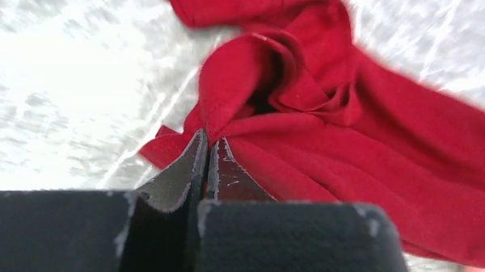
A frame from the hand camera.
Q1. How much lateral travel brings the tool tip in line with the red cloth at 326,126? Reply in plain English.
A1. From here, 0.116m right.

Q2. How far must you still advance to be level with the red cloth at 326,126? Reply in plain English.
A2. Close to 0.122m.

